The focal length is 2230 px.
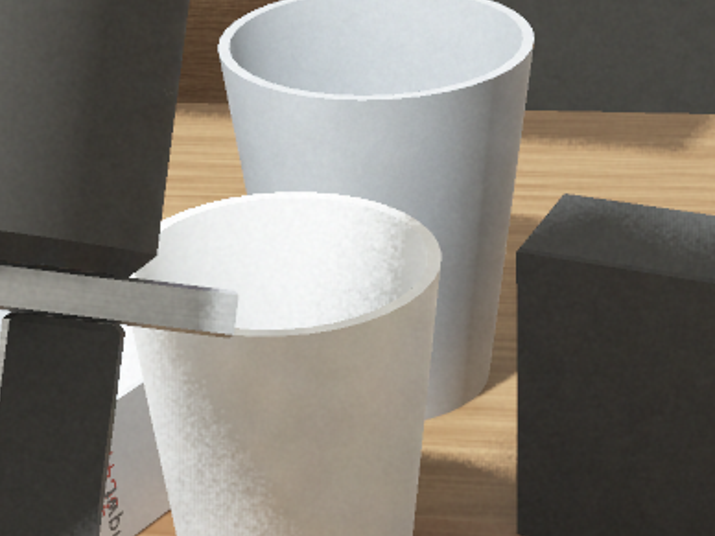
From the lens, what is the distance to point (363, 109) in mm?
578

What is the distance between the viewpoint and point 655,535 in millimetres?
563

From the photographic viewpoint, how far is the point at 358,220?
20.94 inches

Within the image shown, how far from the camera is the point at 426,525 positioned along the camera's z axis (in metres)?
0.59

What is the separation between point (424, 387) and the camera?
51.0 centimetres

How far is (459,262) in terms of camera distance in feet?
2.01

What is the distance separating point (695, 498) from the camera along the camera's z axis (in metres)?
0.55

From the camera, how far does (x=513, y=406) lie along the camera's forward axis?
64.3 centimetres

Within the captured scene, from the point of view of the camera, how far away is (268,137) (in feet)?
1.96
